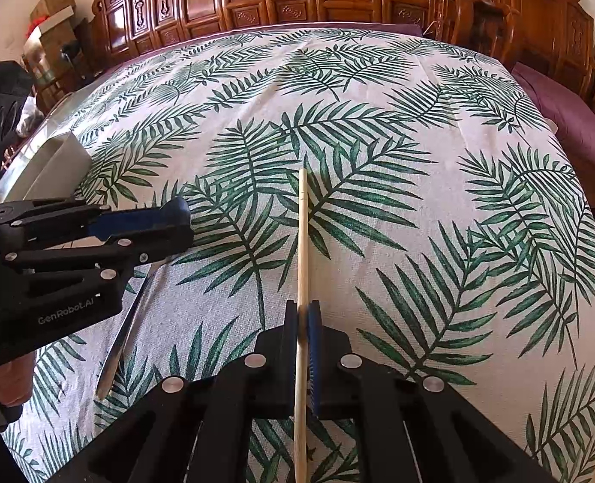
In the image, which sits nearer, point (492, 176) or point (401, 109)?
point (492, 176)

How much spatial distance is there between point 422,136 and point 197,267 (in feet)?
0.649

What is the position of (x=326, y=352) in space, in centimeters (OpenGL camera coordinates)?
(1.0, -3.8, -8.5)

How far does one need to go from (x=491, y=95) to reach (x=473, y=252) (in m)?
0.256

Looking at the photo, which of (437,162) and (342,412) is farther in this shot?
(437,162)

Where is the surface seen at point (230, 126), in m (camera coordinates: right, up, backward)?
(-0.063, 0.108, -0.226)

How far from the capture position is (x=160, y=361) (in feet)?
0.407

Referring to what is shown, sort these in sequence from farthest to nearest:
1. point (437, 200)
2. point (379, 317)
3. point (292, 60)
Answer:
point (292, 60) > point (437, 200) > point (379, 317)

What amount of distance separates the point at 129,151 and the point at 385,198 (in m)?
0.261

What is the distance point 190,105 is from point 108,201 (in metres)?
0.150

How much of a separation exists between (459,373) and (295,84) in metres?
0.295

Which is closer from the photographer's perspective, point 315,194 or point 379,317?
point 379,317

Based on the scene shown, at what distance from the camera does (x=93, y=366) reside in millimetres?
123

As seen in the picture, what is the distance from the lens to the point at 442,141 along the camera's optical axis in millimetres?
185

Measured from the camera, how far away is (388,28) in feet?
2.245

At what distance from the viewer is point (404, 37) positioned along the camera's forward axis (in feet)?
1.139

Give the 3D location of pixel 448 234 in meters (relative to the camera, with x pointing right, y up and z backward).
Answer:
(0.092, 0.005, -0.143)

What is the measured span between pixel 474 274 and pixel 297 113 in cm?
19.5

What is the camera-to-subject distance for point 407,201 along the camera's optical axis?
0.158 m

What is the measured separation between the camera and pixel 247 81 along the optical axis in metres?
0.277

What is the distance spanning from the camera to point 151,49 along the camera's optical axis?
1059mm

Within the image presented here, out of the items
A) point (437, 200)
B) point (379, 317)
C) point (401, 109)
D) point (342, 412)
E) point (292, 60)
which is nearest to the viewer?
point (342, 412)

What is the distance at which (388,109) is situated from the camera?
213mm
